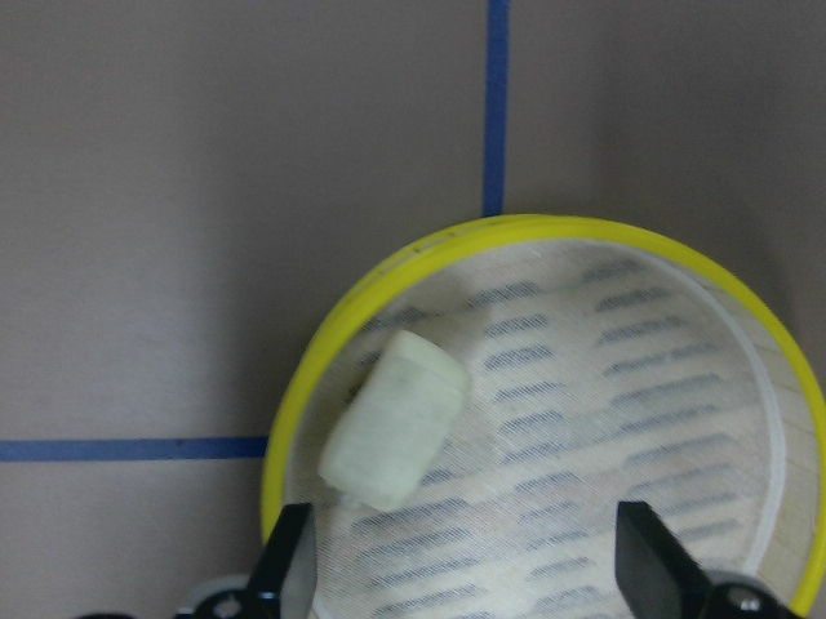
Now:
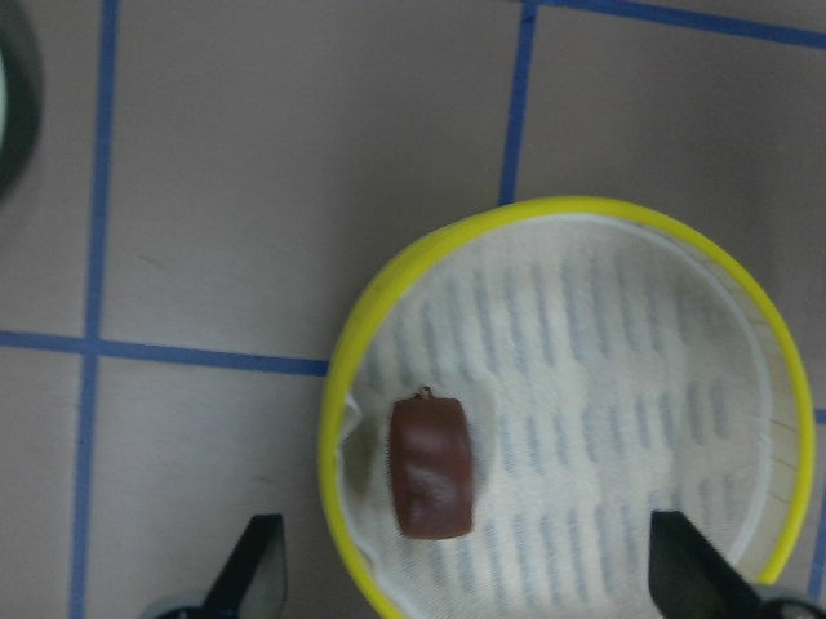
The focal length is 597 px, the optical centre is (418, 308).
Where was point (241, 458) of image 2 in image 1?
[174, 571]
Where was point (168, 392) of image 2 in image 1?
[66, 498]
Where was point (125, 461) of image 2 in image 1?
[24, 589]
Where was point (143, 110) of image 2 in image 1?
out of view
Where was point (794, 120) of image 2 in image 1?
out of view
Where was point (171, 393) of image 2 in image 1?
[70, 499]
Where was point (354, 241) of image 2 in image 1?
[288, 276]
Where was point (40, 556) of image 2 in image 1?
out of view
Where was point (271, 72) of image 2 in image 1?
[147, 56]
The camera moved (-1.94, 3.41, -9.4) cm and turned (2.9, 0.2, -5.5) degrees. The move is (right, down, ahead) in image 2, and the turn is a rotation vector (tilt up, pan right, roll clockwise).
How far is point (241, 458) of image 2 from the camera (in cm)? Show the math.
In image 1: (174, 571)
Lens distortion: small
With the camera's turn undone = (174, 571) rotated by (-2.9, -0.2, 5.5) degrees = (140, 583)
Parallax in y = 583 − 458 = 125 px
Pixels from centre = 583 − 308 = 275 px
Depth = (focal length × move down − pixels from centre × move ahead) / parallax = (597 × 3.41 − 275 × (-9.4)) / 125 = (2035.77 − (-2585)) / 125 = 4620.77 / 125 = 37.0 cm
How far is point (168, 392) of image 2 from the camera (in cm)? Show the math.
In image 1: (66, 498)
Lens distortion: small
With the camera's turn undone = (66, 498) rotated by (-2.9, -0.2, 5.5) degrees = (39, 497)
Parallax in x = 39 − 168 = -129 px
Pixels from centre = 39 − 418 = -379 px
Depth = (focal length × move right − pixels from centre × move ahead) / parallax = (597 × (-1.94) − (-379) × (-9.4)) / (-129) = (-1158.18 − 3562.6) / (-129) = -4720.78 / (-129) = 36.6 cm
